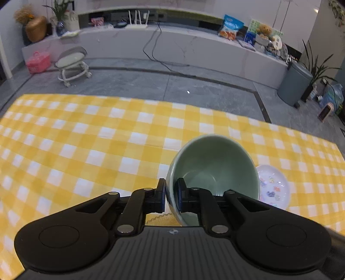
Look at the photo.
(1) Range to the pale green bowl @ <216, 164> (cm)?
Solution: 17.6
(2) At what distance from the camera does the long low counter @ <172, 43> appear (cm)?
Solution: 118.2
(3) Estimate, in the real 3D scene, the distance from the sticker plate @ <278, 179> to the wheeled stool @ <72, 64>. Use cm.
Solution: 134.8
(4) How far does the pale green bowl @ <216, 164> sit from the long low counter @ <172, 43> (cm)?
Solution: 133.5
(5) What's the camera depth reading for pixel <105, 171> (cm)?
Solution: 24.2
